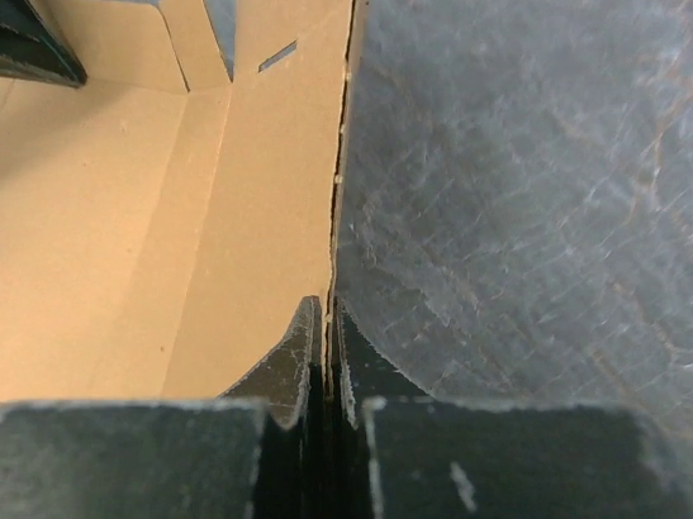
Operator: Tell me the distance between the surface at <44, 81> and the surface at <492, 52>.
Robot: I'd say 0.328 m.
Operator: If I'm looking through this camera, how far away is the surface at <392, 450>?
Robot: Somewhere near 0.034 m.
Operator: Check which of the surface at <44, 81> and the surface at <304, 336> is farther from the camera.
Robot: I'd go with the surface at <44, 81>.
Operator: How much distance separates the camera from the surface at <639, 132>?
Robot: That's 0.322 m.
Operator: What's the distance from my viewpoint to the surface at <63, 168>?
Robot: Roughly 0.360 m from the viewpoint.
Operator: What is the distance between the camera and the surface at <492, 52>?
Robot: Roughly 0.348 m.
